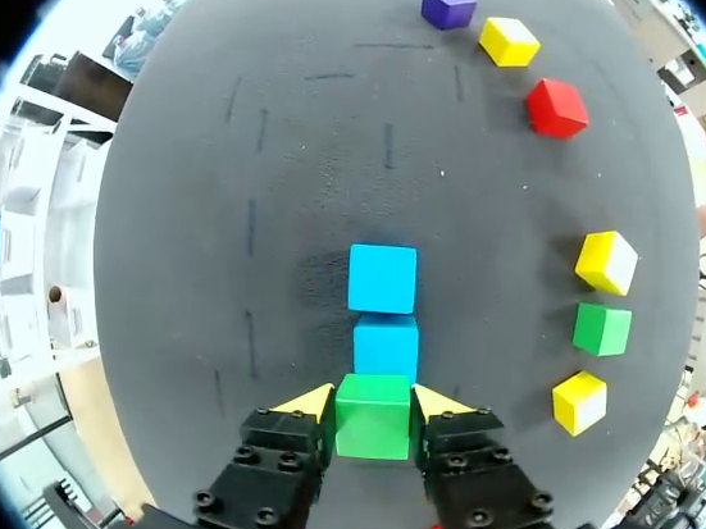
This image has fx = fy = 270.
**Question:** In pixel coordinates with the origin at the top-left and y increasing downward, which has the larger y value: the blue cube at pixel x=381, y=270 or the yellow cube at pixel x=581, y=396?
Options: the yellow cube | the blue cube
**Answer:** the yellow cube

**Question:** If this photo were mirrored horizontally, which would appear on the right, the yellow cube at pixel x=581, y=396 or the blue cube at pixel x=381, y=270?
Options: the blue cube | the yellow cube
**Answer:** the blue cube

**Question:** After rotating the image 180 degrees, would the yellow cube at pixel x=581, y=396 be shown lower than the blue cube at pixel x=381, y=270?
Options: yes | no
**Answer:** no

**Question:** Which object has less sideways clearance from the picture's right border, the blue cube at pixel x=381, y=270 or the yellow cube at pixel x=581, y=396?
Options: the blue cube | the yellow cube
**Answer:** the yellow cube

